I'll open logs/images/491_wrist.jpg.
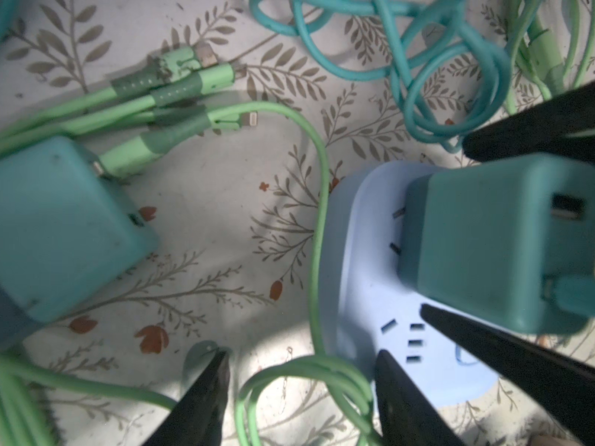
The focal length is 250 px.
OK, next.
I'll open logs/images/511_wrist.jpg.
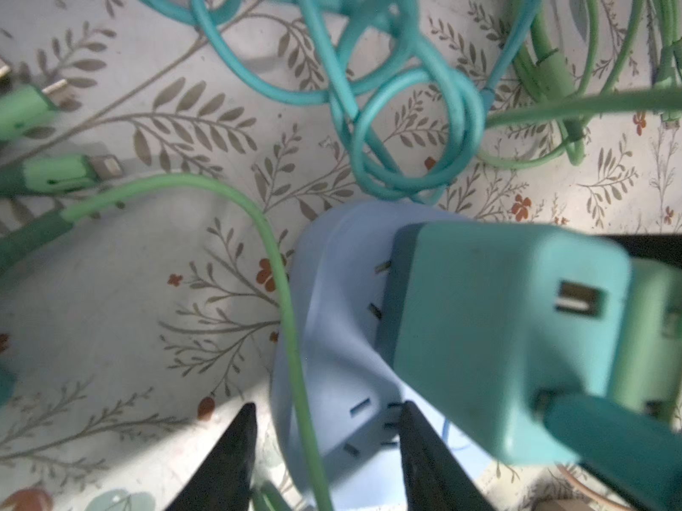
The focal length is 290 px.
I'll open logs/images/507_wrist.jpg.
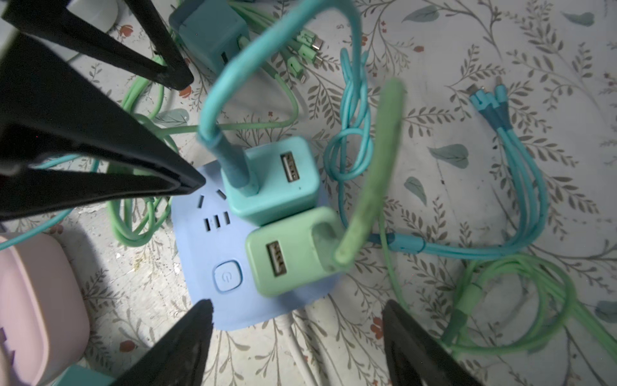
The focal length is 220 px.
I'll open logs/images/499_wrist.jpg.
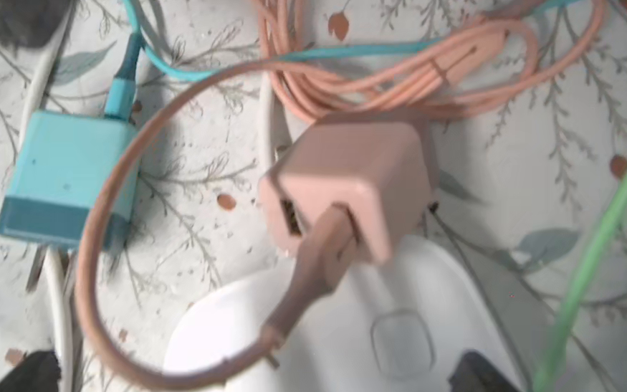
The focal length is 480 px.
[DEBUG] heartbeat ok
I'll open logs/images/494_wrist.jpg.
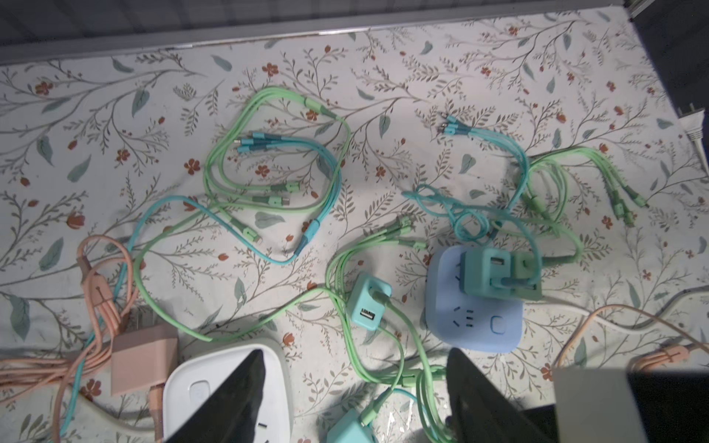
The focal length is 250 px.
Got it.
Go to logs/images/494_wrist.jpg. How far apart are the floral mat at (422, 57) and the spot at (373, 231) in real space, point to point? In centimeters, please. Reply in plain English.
About 24cm apart.
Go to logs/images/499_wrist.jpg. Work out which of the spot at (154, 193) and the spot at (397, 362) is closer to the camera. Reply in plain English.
The spot at (397, 362) is nearer.
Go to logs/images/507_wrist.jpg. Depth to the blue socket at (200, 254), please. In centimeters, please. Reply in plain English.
It's 13cm away.
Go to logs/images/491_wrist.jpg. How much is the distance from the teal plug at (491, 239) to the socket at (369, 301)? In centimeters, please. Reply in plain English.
Somewhere around 5cm.
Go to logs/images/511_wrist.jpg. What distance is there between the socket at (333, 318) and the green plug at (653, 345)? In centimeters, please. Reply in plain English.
roughly 7cm
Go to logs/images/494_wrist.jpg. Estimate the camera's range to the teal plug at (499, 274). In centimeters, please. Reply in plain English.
The teal plug at (499, 274) sits about 22cm away.
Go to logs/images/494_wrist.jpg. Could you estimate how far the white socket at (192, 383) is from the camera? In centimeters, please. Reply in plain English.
Approximately 21cm.
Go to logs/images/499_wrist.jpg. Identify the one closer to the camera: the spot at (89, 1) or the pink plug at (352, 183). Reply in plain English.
The pink plug at (352, 183) is in front.
